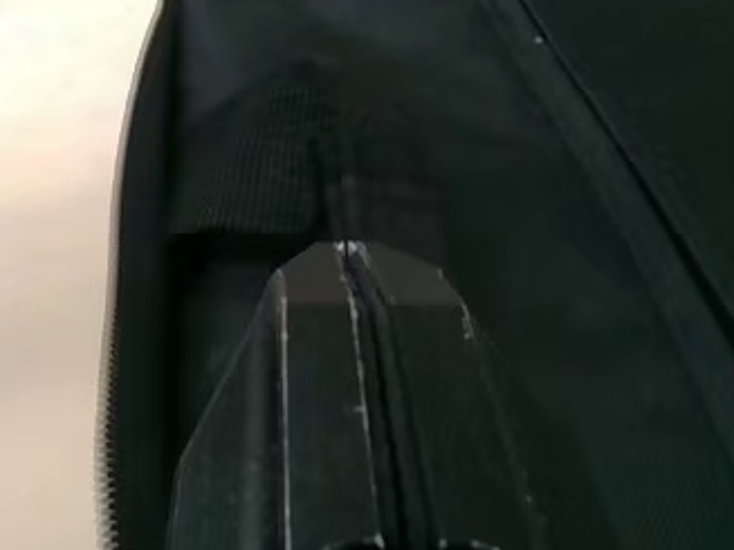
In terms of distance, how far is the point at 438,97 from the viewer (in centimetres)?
19.7

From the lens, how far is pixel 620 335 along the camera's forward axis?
156 mm

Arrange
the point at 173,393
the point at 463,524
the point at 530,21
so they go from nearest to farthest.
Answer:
the point at 463,524
the point at 173,393
the point at 530,21

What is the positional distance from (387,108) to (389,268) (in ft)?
0.382

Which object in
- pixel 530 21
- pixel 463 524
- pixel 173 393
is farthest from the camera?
pixel 530 21

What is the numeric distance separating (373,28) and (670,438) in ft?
0.401

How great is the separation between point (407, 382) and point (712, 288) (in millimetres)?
109

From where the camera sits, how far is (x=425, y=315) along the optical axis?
7.6cm

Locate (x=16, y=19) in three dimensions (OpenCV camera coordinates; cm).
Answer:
(-11.8, -8.6, 28.2)

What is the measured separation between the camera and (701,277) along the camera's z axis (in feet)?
0.541

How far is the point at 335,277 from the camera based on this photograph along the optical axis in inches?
3.22

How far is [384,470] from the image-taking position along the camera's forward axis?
0.063 meters

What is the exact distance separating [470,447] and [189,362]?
0.333 feet

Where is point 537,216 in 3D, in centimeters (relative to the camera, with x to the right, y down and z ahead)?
(3.2, -1.1, 17.3)

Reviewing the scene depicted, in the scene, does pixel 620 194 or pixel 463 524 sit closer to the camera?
pixel 463 524

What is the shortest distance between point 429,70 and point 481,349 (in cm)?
14.2

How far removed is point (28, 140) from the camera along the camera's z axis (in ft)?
0.816

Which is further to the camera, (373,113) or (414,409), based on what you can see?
(373,113)

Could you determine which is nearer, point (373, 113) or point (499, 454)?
point (499, 454)

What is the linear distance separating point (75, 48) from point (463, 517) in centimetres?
24.9

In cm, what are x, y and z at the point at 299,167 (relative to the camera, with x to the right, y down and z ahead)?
(-1.4, -2.2, 17.7)

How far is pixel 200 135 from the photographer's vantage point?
0.632 ft

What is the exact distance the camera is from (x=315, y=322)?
7.5 cm
